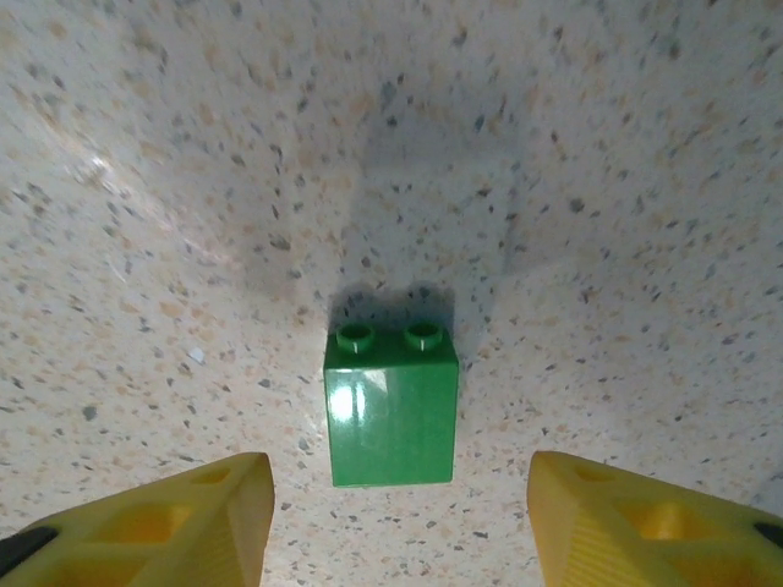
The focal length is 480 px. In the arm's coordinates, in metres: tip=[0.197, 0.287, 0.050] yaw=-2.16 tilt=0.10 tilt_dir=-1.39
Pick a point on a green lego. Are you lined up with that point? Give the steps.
Green lego: pixel (389, 382)
Spot straight below the gripper: (392, 406)
Gap right in the image ≈ 0.000 m
Gap up in the image ≈ 0.007 m
Image right, in the arm's axes = (cos(yaw), sin(yaw)) = (cos(-2.16), sin(-2.16)) = (-0.556, -0.831)
Image up, in the arm's axes = (-sin(yaw), cos(yaw)) = (0.831, -0.556)
Move = gap right × image right + gap up × image up = 0.000 × (-0.556, -0.831) + 0.007 × (0.831, -0.556) = (0.006, -0.004) m
New position = tip + move = (0.197, 0.287) + (0.006, -0.004) = (0.203, 0.283) m
Distance to move = √(0.006² + (-0.004)²) = 0.007 m
Lined up (within 0.02 m)? 0.007 < 0.02, so yes
